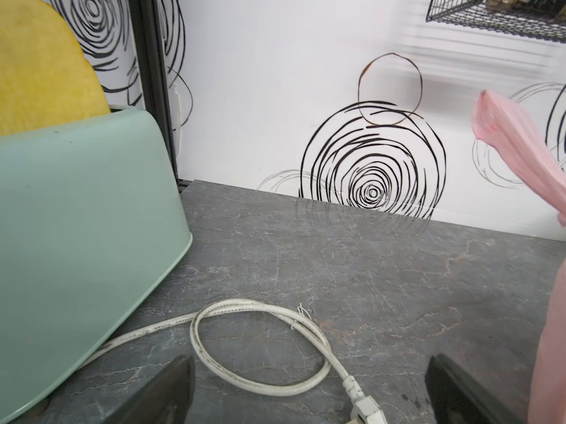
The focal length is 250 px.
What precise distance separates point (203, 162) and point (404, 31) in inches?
17.35

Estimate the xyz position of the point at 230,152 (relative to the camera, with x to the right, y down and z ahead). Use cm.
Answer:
(-10.6, -11.5, 54.7)

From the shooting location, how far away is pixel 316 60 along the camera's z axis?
0.457 metres

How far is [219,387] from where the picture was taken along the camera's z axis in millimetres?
216

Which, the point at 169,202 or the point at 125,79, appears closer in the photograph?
the point at 169,202

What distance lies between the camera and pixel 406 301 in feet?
1.025

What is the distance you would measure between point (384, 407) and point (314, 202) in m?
0.349

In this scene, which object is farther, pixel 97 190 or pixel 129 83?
pixel 129 83

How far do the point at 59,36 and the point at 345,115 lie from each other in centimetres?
40.5

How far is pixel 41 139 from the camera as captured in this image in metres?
0.183

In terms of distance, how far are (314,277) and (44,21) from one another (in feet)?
1.076

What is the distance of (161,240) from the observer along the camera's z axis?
27.8cm

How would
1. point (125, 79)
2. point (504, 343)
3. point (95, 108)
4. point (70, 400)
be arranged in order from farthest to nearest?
point (125, 79) → point (504, 343) → point (95, 108) → point (70, 400)

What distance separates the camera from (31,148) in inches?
6.90

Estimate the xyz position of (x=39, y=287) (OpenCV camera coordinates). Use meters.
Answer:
(-0.159, 0.047, 0.183)

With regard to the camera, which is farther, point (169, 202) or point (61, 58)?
point (169, 202)

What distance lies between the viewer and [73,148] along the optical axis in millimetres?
193

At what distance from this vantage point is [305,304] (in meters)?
0.297

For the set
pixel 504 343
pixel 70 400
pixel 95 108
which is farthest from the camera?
pixel 504 343

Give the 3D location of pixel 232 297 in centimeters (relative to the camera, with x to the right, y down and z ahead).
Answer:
(-5.7, 9.3, 29.5)

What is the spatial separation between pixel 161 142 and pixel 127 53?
0.243 m

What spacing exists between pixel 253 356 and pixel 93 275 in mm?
147

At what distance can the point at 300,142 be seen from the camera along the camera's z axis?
0.522m
